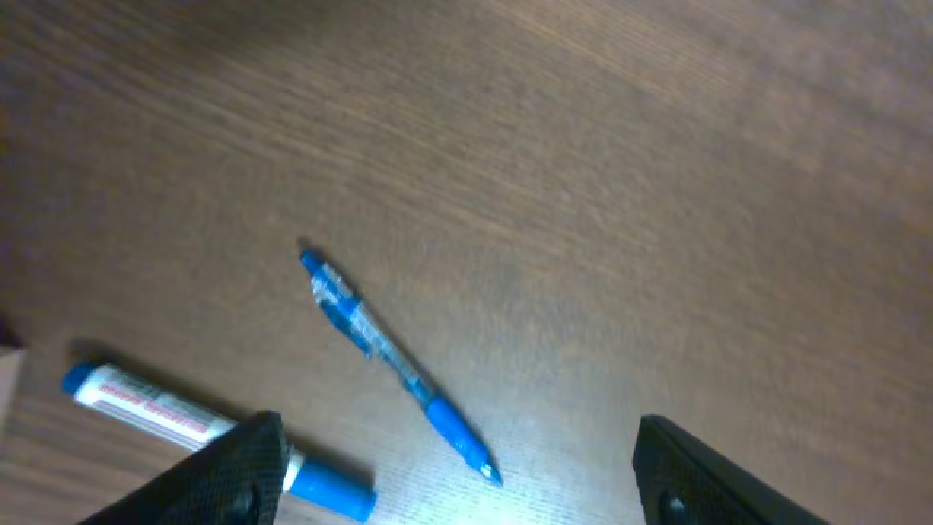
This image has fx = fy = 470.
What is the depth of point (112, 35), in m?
0.194
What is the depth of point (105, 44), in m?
0.194
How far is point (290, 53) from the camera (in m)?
0.206
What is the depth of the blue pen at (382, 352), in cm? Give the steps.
Real size ≈ 14.6 cm
Endpoints: (300, 258), (499, 485)
Size in the image = √((499 − 300)² + (485 − 258)²) = 302 px
Distance from the camera = focal length × real size ÷ size in the image = 470 × 14.6 ÷ 302 = 22.7 cm
